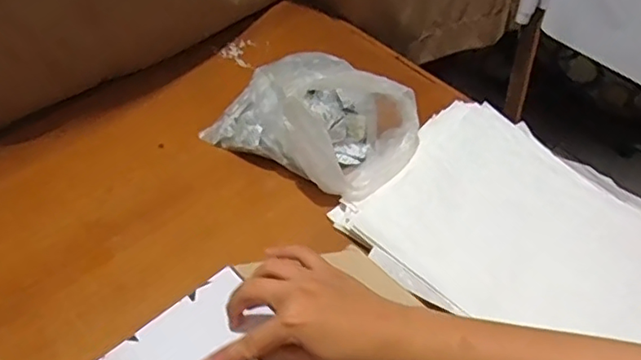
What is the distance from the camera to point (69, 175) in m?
0.735

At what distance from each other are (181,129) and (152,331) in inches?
15.16

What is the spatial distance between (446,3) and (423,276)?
1.959ft

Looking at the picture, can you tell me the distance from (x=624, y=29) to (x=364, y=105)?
491 millimetres

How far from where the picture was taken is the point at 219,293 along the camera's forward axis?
48.2cm

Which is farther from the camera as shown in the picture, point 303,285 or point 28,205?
point 28,205

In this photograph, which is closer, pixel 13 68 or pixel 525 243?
pixel 525 243

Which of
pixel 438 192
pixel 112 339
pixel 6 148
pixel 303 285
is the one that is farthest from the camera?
pixel 6 148

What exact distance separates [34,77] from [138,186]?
21.0 cm

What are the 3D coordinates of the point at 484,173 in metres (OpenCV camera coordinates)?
(0.194, -0.008, 0.699)

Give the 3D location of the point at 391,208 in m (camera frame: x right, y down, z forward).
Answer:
(0.080, 0.032, 0.664)

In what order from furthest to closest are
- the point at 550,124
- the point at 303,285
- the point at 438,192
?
the point at 550,124, the point at 438,192, the point at 303,285

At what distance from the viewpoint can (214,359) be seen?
17.06 inches

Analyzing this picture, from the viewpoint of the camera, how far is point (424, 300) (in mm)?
598

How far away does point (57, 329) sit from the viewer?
59.0 cm

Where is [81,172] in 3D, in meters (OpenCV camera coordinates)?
(-0.299, -0.010, 0.739)

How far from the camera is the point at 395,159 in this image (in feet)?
2.292

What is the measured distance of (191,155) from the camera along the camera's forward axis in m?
0.755

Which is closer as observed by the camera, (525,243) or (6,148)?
(525,243)

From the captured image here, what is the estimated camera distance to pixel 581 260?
0.626 m

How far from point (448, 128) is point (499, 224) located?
145 mm

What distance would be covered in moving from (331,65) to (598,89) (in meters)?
1.210

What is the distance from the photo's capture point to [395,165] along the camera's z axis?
0.696 metres
